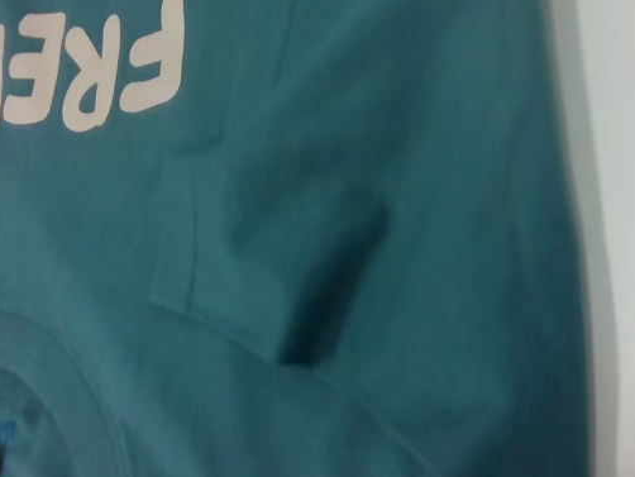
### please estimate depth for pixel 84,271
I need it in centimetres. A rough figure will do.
31 cm, roughly.

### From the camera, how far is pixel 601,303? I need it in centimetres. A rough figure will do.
Close to 20 cm.

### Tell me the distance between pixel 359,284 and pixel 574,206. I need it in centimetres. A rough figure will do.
My estimate is 7 cm.

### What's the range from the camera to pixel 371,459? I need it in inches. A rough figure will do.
Depth: 9 in.

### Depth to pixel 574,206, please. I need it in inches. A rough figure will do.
Roughly 8 in from the viewpoint.

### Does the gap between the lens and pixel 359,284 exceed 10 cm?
Yes

